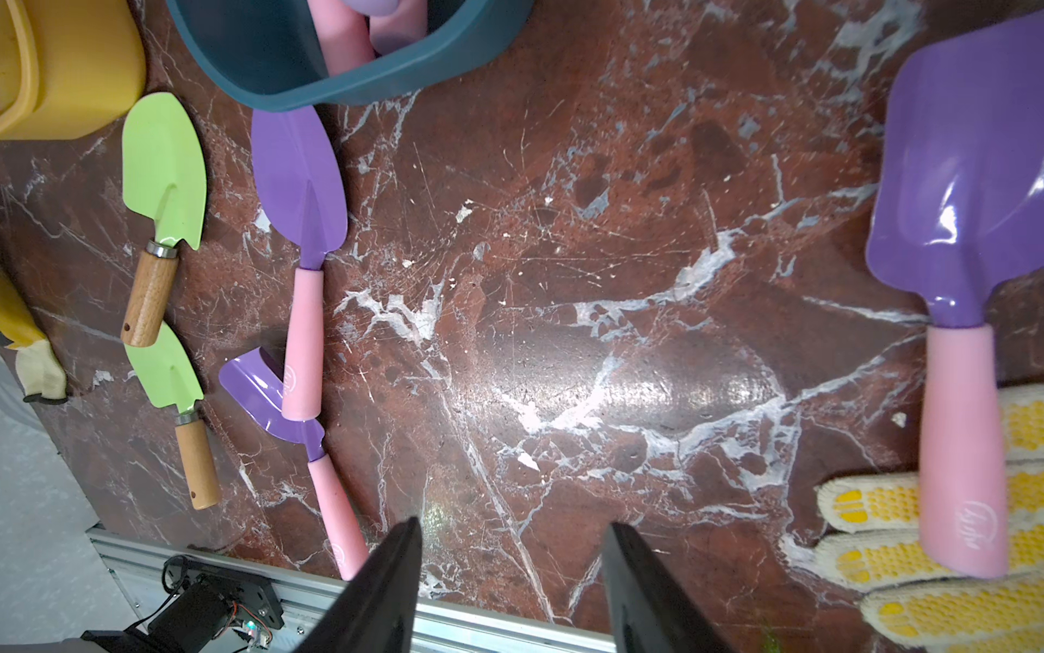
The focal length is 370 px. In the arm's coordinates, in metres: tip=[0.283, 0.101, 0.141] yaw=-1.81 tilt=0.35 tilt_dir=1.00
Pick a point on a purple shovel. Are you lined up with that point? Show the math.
Purple shovel: pixel (940, 182)
Going straight down, the gripper lands at: (588, 340)
Gap right in the image ≈ 0.128 m
Gap up in the image ≈ 0.082 m
Image right, in the arm's axes = (cos(yaw), sin(yaw)) = (cos(-1.81), sin(-1.81)) = (-0.237, -0.972)
Image up, in the arm's axes = (-sin(yaw), cos(yaw)) = (0.972, -0.237)
Move = gap right · image right + gap up · image up = 0.128 · (-0.237, -0.972) + 0.082 · (0.972, -0.237) = (0.049, -0.144) m
New position = tip + move = (0.283, 0.101) + (0.049, -0.144) = (0.332, -0.043) m
Distance to move = √(0.049² + (-0.144)²) = 0.152 m
Lined up (within 0.02 m)? 0.152 ≥ 0.02, so no
